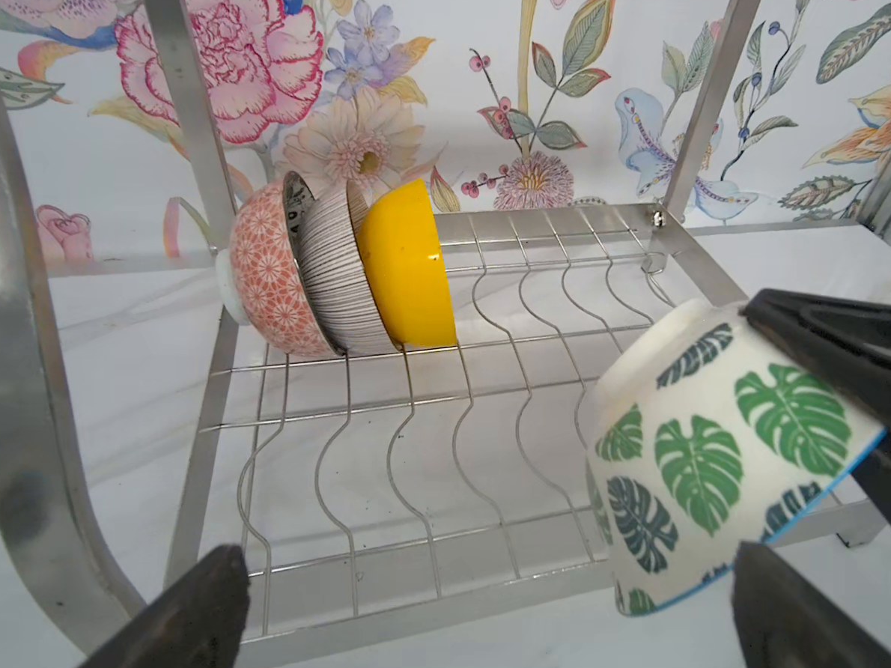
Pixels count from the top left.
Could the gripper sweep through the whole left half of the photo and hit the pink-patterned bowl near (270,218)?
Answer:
yes
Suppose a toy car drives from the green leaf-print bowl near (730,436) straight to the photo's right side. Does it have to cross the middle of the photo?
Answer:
no
